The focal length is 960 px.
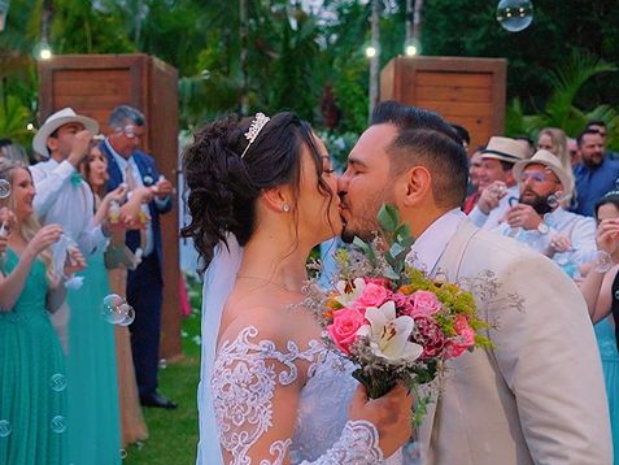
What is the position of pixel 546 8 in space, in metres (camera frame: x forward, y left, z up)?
(22.71, -5.56, 5.24)

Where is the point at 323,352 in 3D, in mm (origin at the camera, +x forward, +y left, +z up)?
(2536, -38, -317)

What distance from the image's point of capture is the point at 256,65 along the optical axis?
23.2 meters

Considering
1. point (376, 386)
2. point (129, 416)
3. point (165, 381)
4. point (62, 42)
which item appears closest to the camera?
point (376, 386)

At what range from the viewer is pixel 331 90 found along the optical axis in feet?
80.8

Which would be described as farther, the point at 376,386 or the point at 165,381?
the point at 165,381

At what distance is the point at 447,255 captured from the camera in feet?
8.29

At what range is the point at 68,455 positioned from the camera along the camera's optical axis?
642 cm

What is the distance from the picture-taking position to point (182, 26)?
1295 inches

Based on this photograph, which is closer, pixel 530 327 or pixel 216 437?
pixel 530 327

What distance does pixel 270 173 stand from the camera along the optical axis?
8.95ft

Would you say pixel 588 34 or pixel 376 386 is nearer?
pixel 376 386

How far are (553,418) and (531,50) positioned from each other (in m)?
21.9

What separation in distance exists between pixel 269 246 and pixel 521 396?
0.86m

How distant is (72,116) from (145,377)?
2762 mm

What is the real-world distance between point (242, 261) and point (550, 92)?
70.9ft

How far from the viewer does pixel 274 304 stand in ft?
8.51

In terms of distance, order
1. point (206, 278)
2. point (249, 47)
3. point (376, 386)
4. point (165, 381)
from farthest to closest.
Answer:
1. point (249, 47)
2. point (165, 381)
3. point (206, 278)
4. point (376, 386)

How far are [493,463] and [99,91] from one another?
838cm

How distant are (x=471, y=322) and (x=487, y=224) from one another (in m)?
5.46

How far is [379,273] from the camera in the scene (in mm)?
2176

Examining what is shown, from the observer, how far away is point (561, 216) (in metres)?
7.07

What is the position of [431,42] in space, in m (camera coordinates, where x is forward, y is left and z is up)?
(24.89, -3.13, 4.88)
